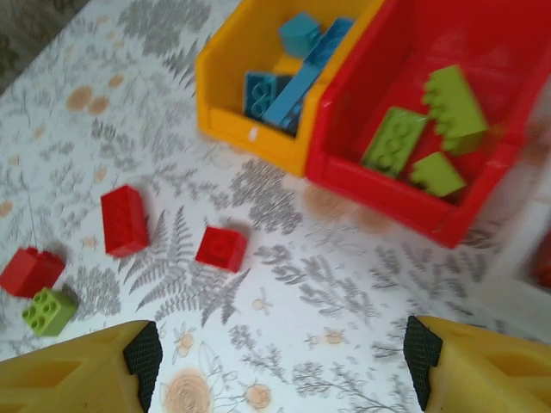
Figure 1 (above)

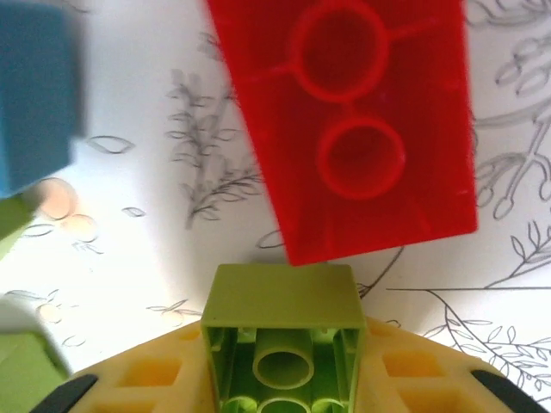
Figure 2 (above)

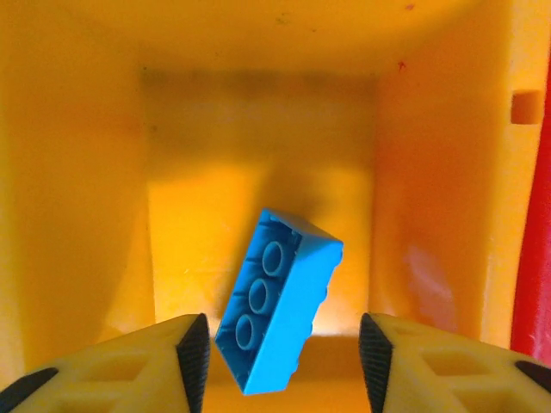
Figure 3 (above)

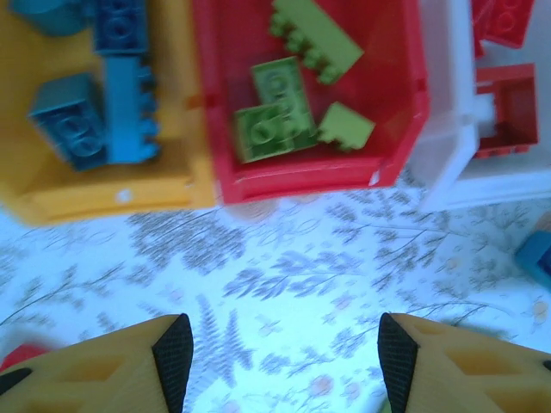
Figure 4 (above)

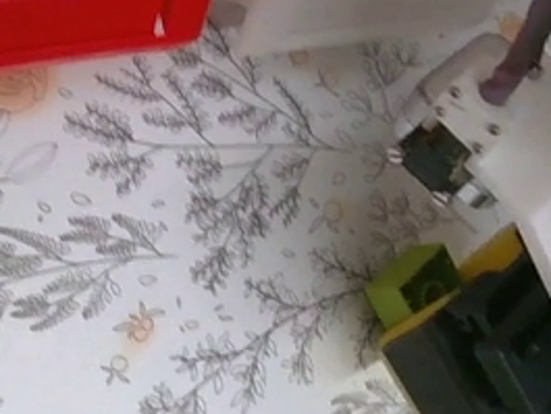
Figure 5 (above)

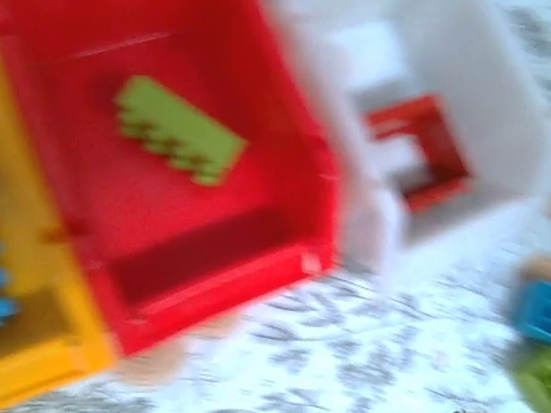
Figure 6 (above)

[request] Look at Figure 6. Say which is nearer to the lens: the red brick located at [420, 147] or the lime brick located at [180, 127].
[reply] the lime brick
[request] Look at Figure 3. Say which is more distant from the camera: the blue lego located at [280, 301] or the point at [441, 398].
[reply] the blue lego located at [280, 301]
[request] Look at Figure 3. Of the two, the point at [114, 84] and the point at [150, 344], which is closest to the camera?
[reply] the point at [150, 344]
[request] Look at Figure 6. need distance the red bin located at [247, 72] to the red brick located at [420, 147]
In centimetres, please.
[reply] 12.8 centimeters
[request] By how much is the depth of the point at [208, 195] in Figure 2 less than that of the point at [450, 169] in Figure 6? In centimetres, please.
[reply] 24.3 centimeters
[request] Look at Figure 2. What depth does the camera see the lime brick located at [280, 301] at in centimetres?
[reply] 7.3 centimeters
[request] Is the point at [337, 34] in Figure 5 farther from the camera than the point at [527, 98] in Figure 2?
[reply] yes
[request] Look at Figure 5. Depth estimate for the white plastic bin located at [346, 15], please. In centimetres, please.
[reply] 29.4 centimeters
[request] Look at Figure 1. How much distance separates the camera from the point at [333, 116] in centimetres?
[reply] 23.9 centimeters
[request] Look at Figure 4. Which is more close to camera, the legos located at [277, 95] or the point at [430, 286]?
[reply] the legos located at [277, 95]
